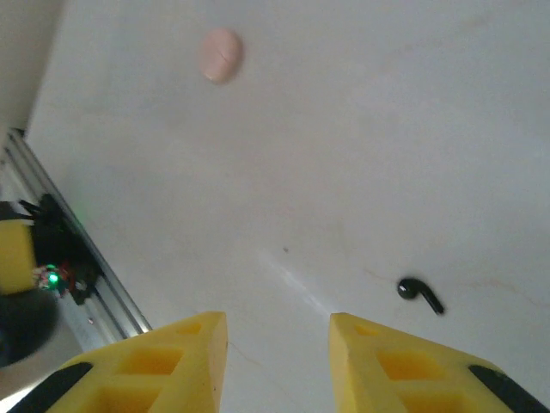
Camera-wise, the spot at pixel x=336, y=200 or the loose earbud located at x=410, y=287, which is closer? loose earbud located at x=410, y=287
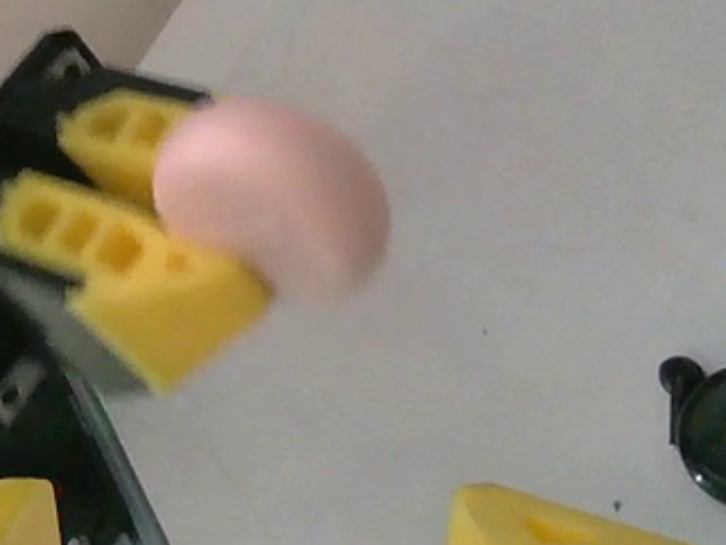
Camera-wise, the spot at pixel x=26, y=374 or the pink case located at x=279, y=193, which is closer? pink case located at x=279, y=193
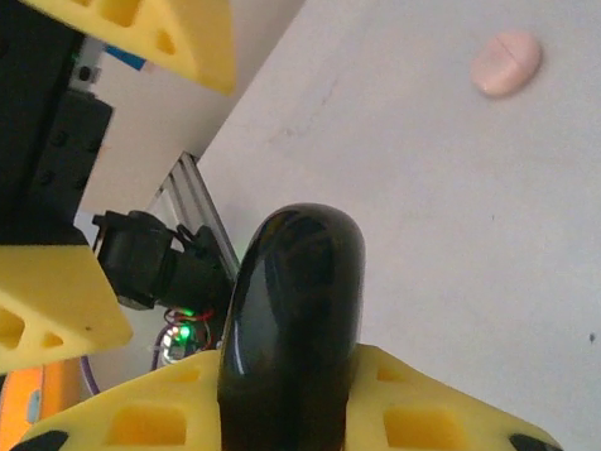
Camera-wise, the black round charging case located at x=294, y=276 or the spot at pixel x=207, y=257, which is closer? black round charging case located at x=294, y=276
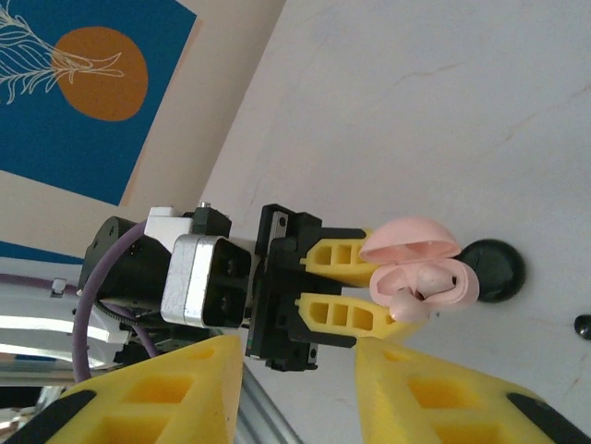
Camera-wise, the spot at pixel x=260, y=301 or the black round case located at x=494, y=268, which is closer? spot at pixel x=260, y=301
